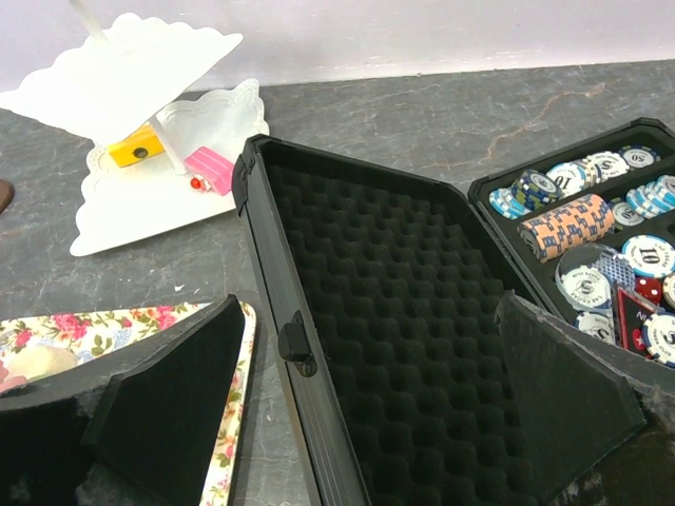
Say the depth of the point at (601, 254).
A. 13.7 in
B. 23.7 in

A

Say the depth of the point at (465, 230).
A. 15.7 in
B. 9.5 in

A

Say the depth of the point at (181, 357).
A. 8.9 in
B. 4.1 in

B

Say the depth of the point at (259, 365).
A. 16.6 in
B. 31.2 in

A

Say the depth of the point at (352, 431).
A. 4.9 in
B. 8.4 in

B

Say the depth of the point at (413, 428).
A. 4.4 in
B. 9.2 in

B

